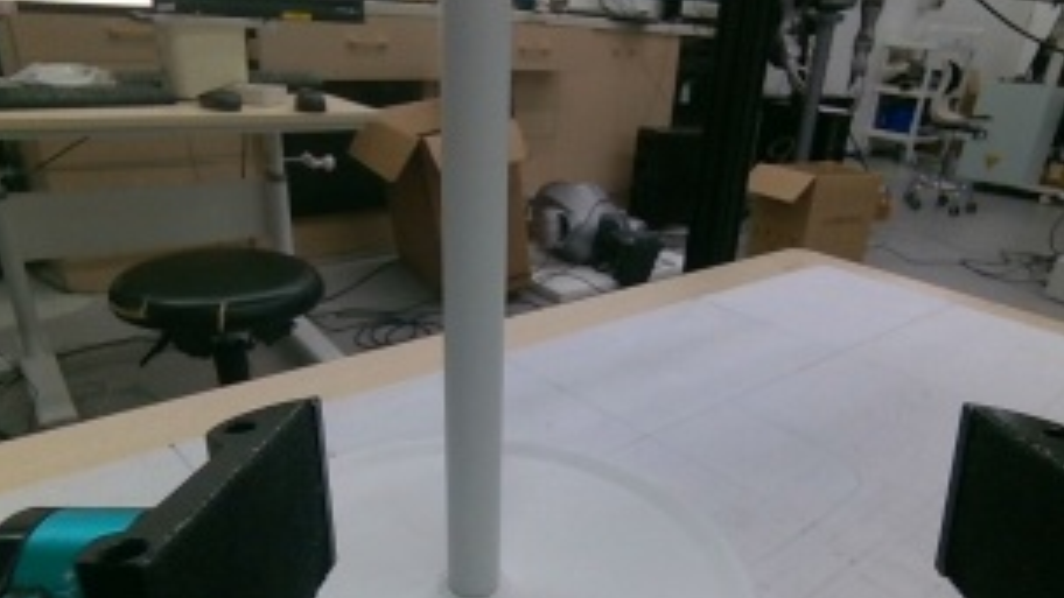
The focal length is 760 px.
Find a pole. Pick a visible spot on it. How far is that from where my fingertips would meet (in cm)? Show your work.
Where the fingertips would meet: at (624, 452), depth ≈ 11.4 cm
Pole: at (474, 281), depth ≈ 22.1 cm
Forward = object depth − fingertip depth = 22.1 − 11.4 = 10.7 cm
Right of the fingertips ≈ -3.5 cm
Down from the fingertips ≈ -4.3 cm
Total distance = √(forward² + right² + down²) = √(10.7² + (-3.5)² + (-4.3)²) = 12.1 cm
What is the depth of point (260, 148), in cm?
203.4
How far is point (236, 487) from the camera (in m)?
0.075
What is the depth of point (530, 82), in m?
3.189
